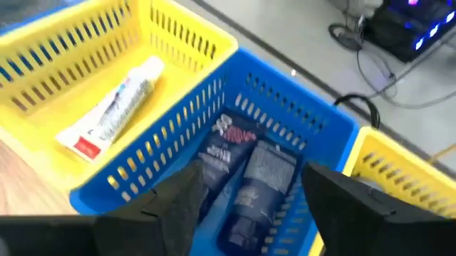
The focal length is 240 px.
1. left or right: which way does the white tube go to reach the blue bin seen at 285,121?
right
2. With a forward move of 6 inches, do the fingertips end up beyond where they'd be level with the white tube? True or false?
true
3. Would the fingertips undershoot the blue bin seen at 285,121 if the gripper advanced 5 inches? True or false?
false
